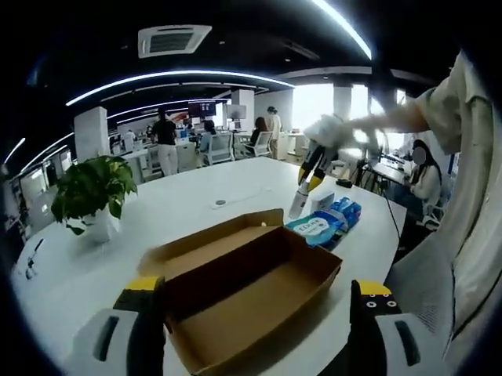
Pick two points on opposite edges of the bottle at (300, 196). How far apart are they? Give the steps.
Real size ~ 11.7 cm
Opposite edges: (292, 219), (307, 181)
Size in the image = sqrt((307 - 292)**2 + (219 - 181)**2) = 41 px
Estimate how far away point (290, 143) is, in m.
4.314
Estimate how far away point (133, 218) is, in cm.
52.9
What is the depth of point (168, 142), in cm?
224.9
